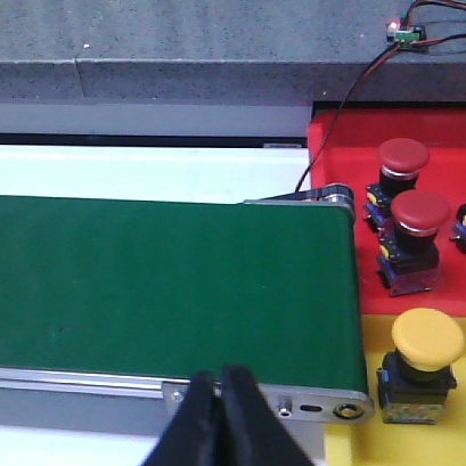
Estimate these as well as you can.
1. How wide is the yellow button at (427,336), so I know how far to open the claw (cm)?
3.6 cm
